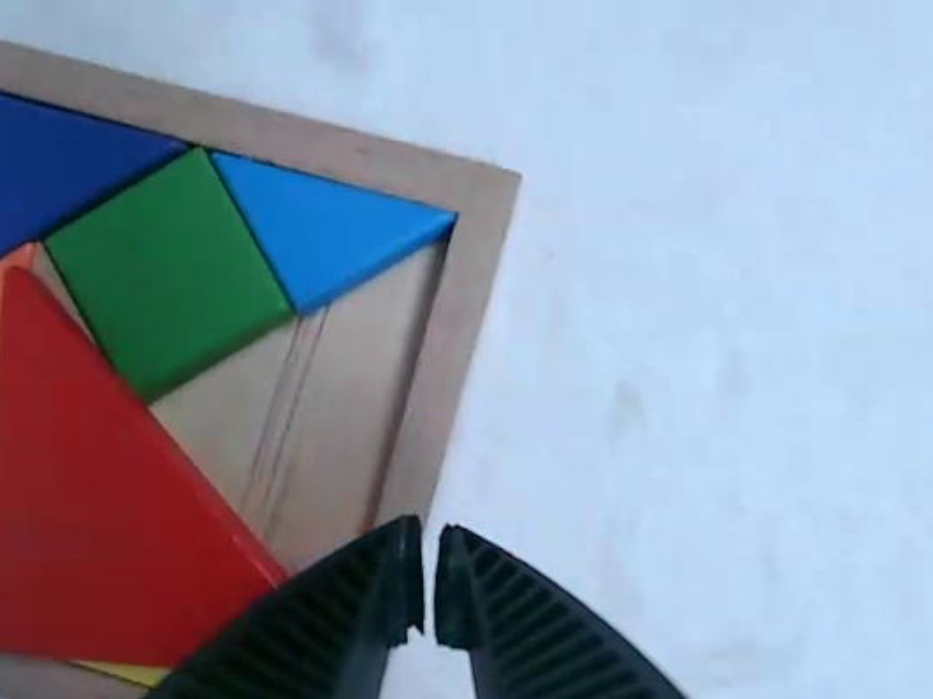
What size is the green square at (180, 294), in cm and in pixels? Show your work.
True size ≈ 3.8 cm
Endpoints: (119, 193), (219, 358)
Apparent size = √((219 - 119)² + (358 - 193)²) = 193 px
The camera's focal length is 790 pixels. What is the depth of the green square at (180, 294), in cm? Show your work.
Distance = focal length × true size / apparent size = 790 × 3.8 / 193 = 15.6 cm
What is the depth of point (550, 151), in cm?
15.1
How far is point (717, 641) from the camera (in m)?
0.149
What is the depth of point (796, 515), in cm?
14.8
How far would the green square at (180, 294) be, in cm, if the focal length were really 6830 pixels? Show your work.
Distance = focal length × true size / apparent size = 6830 × 3.8 / 193 = 134.5 cm
